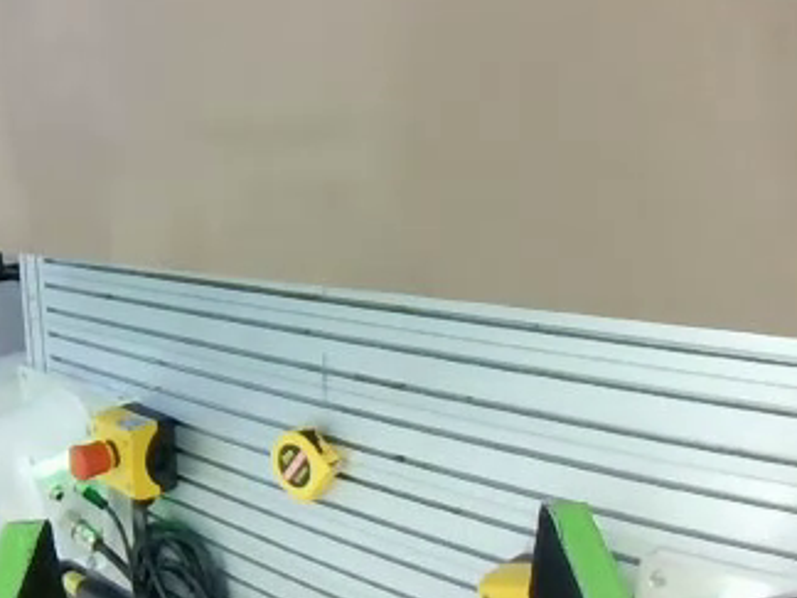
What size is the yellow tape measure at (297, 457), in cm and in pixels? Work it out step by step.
True size: about 5.8 cm
Opposite edges: (279, 439), (326, 486)
Apparent size = sqrt((326 - 279)^2 + (486 - 439)^2) = 66 px
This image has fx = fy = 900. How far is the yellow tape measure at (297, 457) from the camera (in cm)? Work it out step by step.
Distance = focal length * true size / apparent size = 900 * 5.8 / 66 = 79.1 cm
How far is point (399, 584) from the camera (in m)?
0.717
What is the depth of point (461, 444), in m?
0.650
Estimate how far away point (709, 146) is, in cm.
35.7
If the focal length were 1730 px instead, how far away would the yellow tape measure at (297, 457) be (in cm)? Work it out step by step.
Distance = focal length * true size / apparent size = 1730 * 5.8 / 66 = 152.0 cm
